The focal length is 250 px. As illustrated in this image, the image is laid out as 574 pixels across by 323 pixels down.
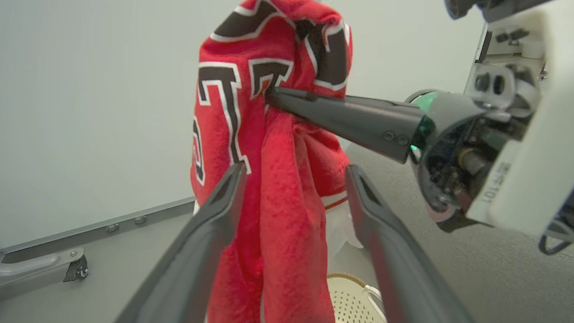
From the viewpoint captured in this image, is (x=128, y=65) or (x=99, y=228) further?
(x=99, y=228)

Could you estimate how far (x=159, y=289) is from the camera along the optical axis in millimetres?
60

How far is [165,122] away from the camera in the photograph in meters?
0.71

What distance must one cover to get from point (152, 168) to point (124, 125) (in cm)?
15.0

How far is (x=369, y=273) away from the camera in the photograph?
2.215 ft

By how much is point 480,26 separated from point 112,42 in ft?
4.92

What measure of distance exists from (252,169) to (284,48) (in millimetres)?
65

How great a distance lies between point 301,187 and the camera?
125 millimetres

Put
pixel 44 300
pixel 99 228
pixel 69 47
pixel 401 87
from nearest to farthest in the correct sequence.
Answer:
pixel 69 47 < pixel 44 300 < pixel 99 228 < pixel 401 87

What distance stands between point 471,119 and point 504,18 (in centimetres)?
4.7

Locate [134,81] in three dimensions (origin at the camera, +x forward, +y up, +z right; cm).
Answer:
(63.1, 20.5, -39.2)

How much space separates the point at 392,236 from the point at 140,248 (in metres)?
0.88

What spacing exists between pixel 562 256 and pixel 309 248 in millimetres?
456

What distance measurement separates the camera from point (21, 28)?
48.7 cm

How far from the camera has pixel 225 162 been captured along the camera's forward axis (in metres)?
0.13

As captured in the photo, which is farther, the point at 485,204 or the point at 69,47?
the point at 69,47

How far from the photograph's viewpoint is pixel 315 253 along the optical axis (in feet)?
0.42

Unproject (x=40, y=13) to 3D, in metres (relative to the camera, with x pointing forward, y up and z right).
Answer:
(0.492, 0.314, -0.522)

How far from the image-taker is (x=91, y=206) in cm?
71.7

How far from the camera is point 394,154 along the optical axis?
0.393 ft

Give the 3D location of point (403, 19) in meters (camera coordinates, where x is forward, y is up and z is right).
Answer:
(0.924, 0.539, 0.444)

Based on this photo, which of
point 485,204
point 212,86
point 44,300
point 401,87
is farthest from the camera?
point 401,87

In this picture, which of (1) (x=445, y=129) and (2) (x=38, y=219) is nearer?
(1) (x=445, y=129)
